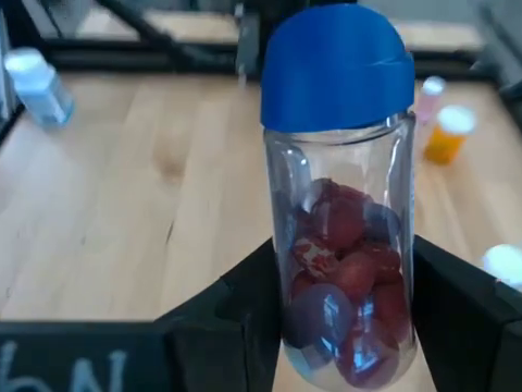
In which horizontal direction must the orange bottle at [456, 119] be translated to be centred in the frame? Answer: left
Robot gripper fingers open to 1.7 cm: is the orange bottle at [456, 119] narrow enough to fit between them? Write 1 for yes and 0 for no. Answer: 0
Moving the white cap at [509, 266] toward the orange bottle at [456, 119]: up or down, as seen in the picture? Answer: up
